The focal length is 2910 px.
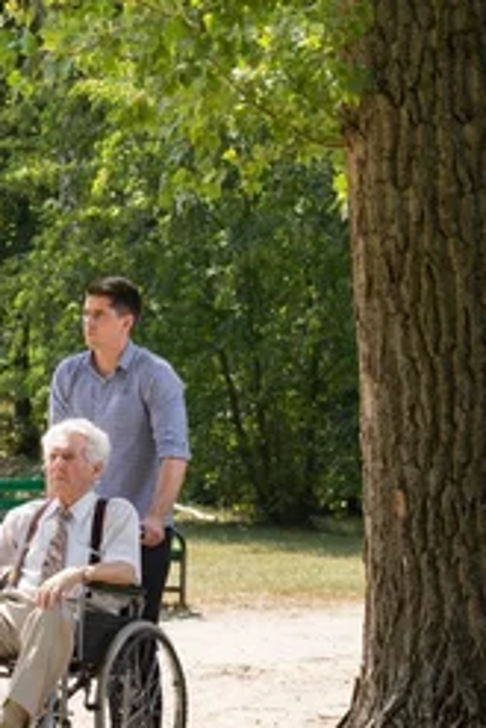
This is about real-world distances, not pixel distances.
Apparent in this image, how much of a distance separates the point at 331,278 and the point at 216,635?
1244cm

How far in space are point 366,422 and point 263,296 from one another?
21.4 m

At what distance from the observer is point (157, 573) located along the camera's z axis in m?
12.0

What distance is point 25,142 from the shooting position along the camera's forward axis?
123ft

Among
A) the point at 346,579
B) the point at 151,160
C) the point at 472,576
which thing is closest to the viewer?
the point at 472,576

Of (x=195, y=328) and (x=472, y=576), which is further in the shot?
(x=195, y=328)

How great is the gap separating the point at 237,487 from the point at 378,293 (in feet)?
75.1

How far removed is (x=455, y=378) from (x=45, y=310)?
22865mm

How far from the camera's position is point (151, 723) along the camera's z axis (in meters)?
11.7

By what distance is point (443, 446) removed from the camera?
1000cm

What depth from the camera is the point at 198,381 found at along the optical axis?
32.0 meters

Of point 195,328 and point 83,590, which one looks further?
point 195,328

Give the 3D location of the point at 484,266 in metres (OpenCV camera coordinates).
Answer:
(0.83, -0.33, 9.96)

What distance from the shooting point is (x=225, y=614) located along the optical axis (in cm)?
2125

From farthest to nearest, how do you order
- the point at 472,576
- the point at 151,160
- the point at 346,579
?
1. the point at 151,160
2. the point at 346,579
3. the point at 472,576

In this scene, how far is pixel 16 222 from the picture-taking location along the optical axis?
47621 millimetres

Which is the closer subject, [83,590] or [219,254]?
[83,590]

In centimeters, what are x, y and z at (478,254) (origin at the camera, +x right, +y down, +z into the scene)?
(81, -37, 996)

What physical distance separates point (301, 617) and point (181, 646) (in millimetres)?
2761

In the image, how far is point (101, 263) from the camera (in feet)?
105

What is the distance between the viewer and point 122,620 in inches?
451

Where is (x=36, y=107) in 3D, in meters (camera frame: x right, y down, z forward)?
(-2.62, -3.25, 36.87)

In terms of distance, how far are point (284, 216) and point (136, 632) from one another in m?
20.0
